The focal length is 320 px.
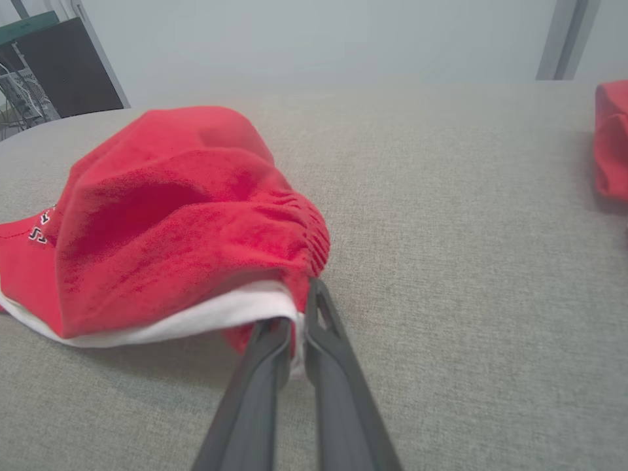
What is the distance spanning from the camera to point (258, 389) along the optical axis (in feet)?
0.21

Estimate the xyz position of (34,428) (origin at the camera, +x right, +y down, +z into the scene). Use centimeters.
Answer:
(-14.8, 10.2, 15.0)

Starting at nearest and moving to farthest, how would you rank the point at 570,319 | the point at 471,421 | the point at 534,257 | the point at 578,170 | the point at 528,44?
the point at 471,421 → the point at 570,319 → the point at 534,257 → the point at 578,170 → the point at 528,44

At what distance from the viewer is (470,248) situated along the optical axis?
0.18 meters

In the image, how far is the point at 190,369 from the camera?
0.15 m

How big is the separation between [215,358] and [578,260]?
0.627ft

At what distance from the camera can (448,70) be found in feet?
2.19

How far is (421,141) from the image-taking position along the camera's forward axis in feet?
0.89

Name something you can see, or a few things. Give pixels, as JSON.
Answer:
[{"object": "garment", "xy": [169, 216]}]

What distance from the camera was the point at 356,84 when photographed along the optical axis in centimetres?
72.2

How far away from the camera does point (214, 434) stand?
0.05 metres

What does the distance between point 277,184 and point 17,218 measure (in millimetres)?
294

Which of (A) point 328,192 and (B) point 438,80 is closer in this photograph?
(A) point 328,192

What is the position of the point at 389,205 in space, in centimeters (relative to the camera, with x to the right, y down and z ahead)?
(4.8, -1.9, 21.5)

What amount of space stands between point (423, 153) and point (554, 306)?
143 millimetres

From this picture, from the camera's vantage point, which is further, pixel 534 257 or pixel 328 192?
pixel 328 192

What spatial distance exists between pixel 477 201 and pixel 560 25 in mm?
595

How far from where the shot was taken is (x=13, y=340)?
183mm
